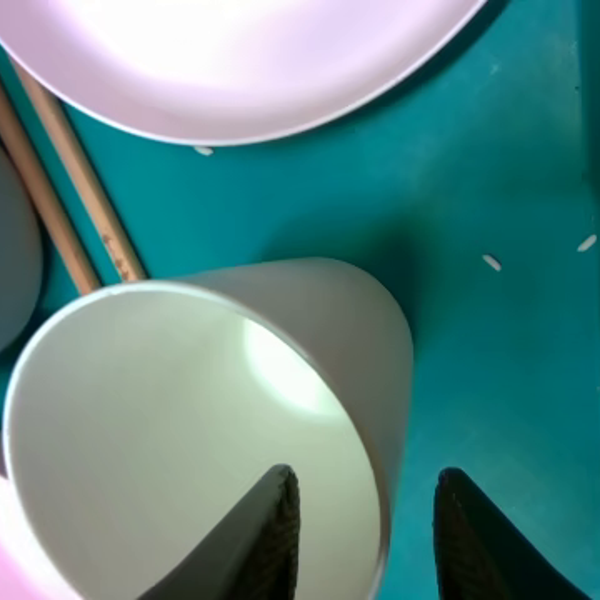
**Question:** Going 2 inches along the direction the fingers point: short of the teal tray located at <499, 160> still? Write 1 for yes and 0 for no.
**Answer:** 1

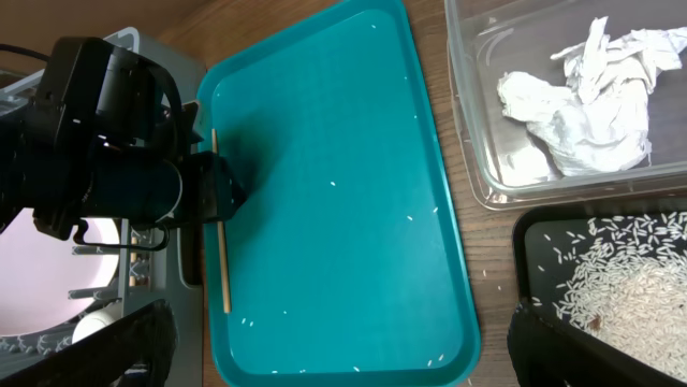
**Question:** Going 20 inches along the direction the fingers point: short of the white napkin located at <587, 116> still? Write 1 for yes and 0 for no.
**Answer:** 0

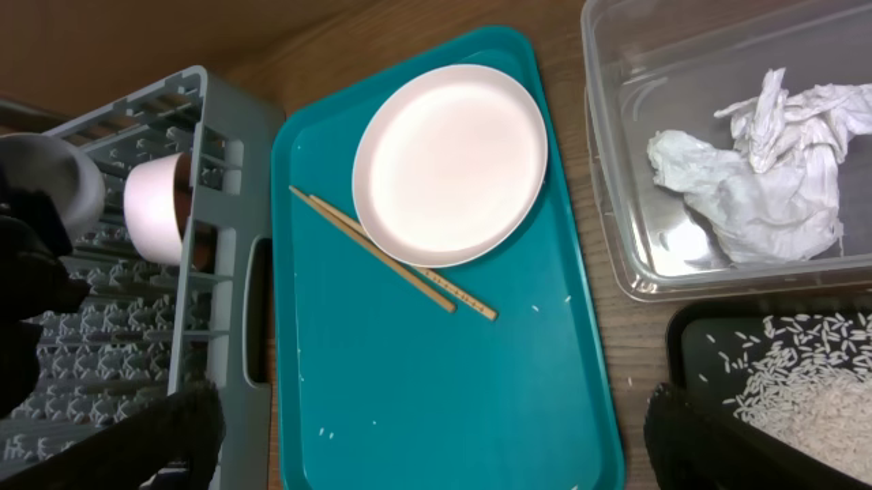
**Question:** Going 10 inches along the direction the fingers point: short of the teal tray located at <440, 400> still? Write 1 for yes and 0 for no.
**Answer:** 0

